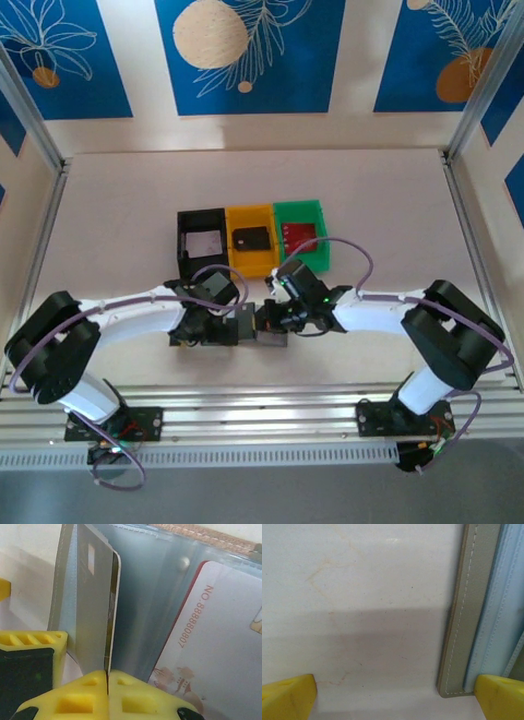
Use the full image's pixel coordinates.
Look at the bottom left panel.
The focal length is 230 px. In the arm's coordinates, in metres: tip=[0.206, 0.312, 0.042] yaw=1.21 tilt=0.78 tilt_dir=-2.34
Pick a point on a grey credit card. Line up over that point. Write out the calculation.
Grey credit card: at (94, 607)
Spot straight below the gripper: (139, 664)
Offset right in the picture ≈ -0.021 m
Offset up in the picture ≈ 0.026 m
Picture right, in the arm's axes = (cos(yaw), sin(yaw)) = (cos(1.21), sin(1.21)) = (0.353, 0.936)
Picture up, in the arm's axes = (-sin(yaw), cos(yaw)) = (-0.936, 0.353)
Move = offset right × picture right + offset up × picture up = -0.021 × (0.353, 0.936) + 0.026 × (-0.936, 0.353) = (-0.032, -0.010) m
Goal = tip + move = (0.206, 0.312) + (-0.032, -0.010) = (0.174, 0.302) m
Distance to move = √((-0.032)² + (-0.010)²) = 0.034 m
Already lined up (within 0.02 m)? 0.034 ≥ 0.02, so no
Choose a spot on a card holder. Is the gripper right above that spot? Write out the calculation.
Card holder: at (163, 579)
Spot straight below the gripper: (139, 664)
Offset right in the picture ≈ 0.010 m
Offset up in the picture ≈ 0.042 m
Picture right, in the arm's axes = (cos(yaw), sin(yaw)) = (cos(1.21), sin(1.21)) = (0.353, 0.936)
Picture up, in the arm's axes = (-sin(yaw), cos(yaw)) = (-0.936, 0.353)
Move = offset right × picture right + offset up × picture up = 0.010 × (0.353, 0.936) + 0.042 × (-0.936, 0.353) = (-0.036, 0.024) m
Goal = tip + move = (0.206, 0.312) + (-0.036, 0.024) = (0.170, 0.336) m
Distance to move = √((-0.036)² + 0.024²) = 0.043 m
Lined up (within 0.02 m)? 0.043 ≥ 0.02, so no
